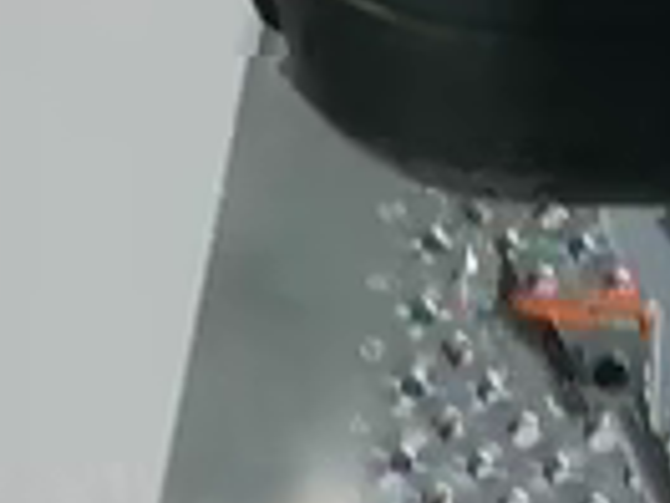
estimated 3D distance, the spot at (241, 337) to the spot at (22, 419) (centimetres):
6
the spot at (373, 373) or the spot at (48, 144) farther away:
spot at (48, 144)
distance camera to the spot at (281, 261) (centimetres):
42
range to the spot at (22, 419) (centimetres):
43
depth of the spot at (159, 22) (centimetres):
47
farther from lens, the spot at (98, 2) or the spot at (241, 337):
spot at (98, 2)
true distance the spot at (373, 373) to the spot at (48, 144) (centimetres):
12
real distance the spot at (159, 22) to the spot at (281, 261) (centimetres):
9
